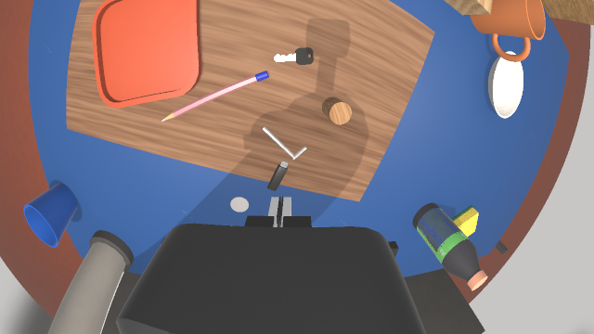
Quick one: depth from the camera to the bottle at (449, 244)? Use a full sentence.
From the viewpoint of this photo, the bottle at (449, 244) is 0.265 metres away.
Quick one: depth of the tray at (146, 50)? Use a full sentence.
From the viewpoint of this photo, the tray at (146, 50) is 0.178 metres away.
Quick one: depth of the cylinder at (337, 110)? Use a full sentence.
From the viewpoint of this photo, the cylinder at (337, 110) is 0.215 metres away.
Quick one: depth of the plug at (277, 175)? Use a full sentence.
From the viewpoint of this photo, the plug at (277, 175) is 0.266 metres away.
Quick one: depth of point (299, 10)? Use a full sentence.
From the viewpoint of this photo, point (299, 10) is 0.190 metres away.
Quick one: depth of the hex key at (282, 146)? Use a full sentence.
From the viewpoint of this photo, the hex key at (282, 146) is 0.252 metres away.
